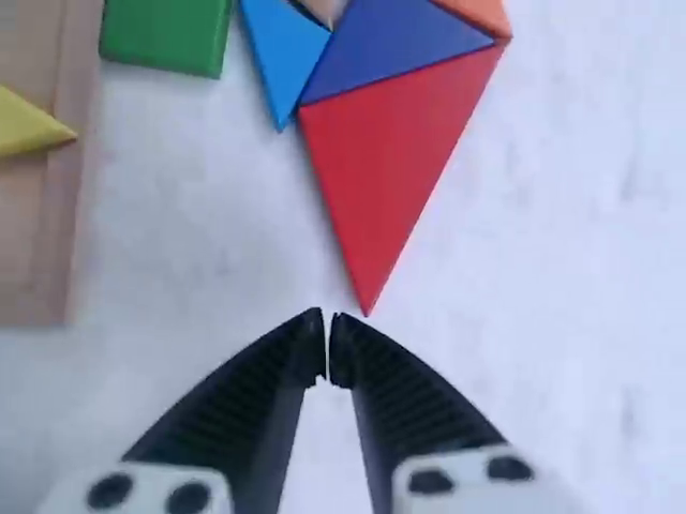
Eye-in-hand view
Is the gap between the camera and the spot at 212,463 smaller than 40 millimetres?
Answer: no
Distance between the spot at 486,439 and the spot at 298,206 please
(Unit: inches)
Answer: 4.0
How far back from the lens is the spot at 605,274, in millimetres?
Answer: 174
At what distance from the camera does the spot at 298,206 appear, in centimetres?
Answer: 16.6
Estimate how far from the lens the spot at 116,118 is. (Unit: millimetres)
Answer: 162
